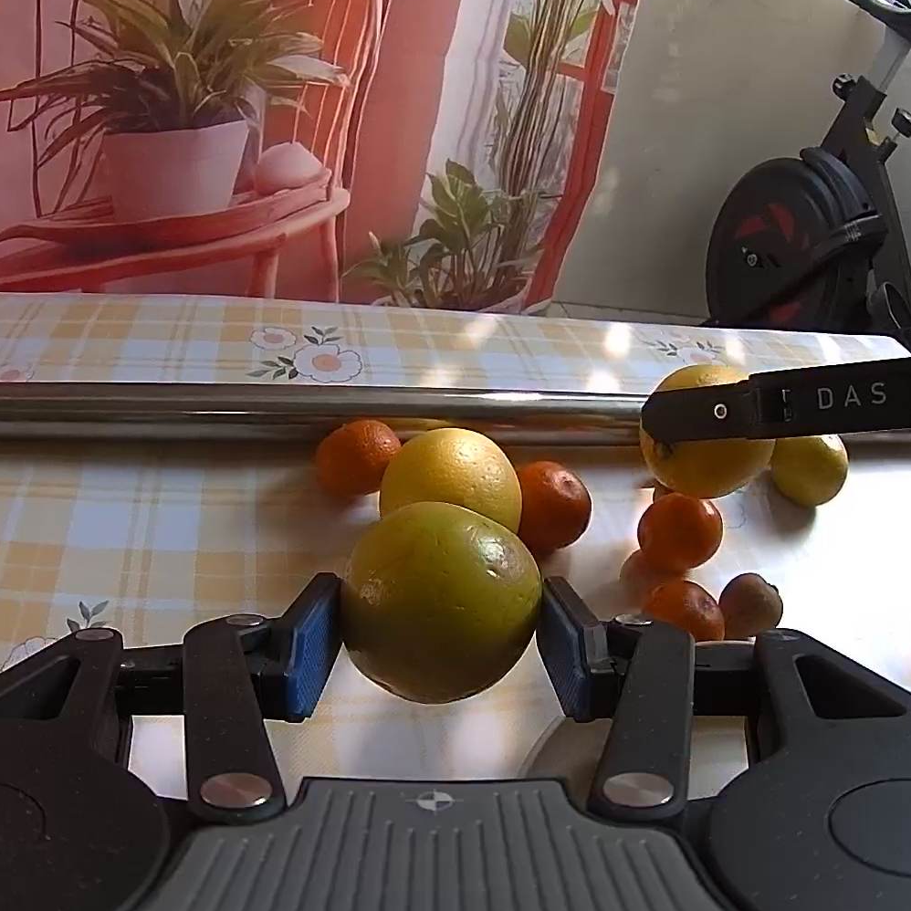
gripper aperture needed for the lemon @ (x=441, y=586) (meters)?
about 0.039 metres
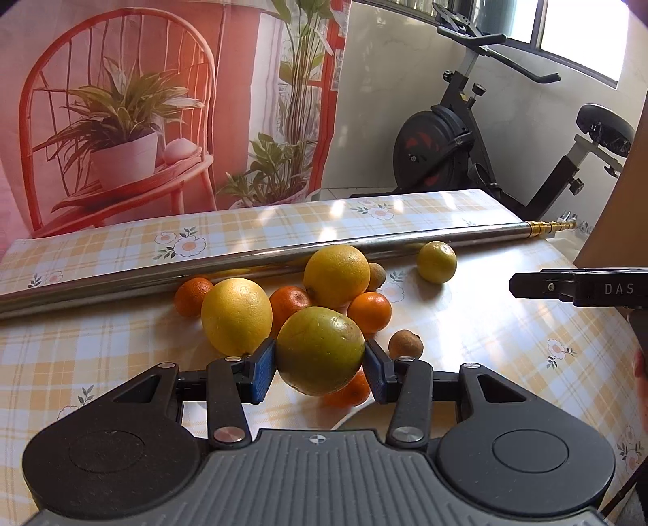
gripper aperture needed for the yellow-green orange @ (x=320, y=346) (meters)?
about 0.039 metres
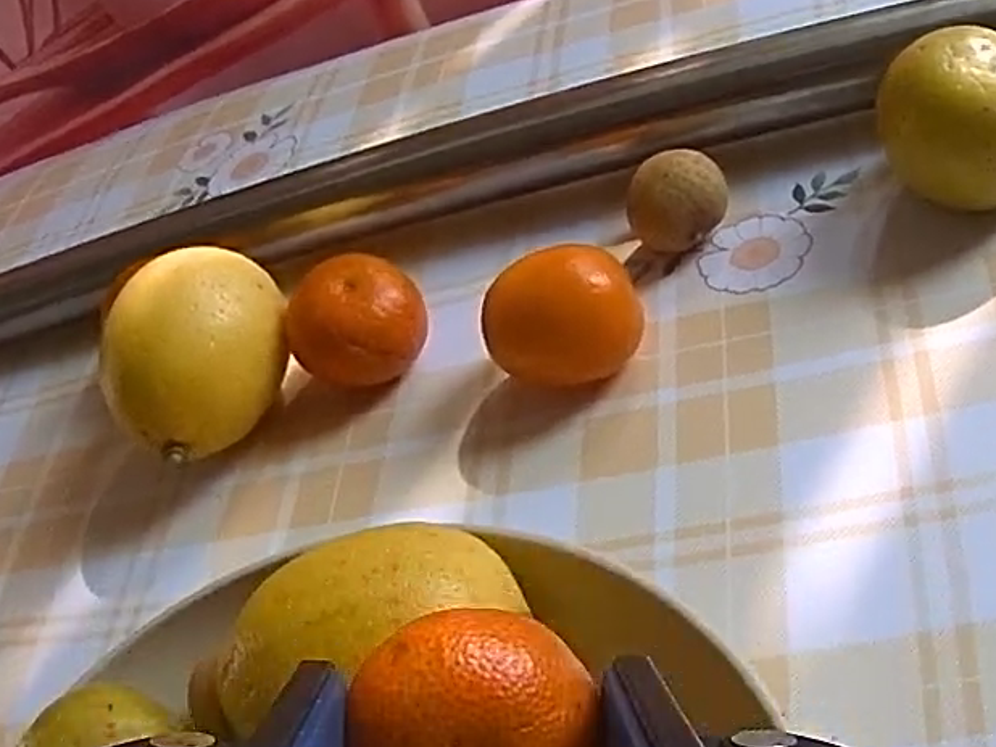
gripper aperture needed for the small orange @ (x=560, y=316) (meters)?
about 0.040 metres
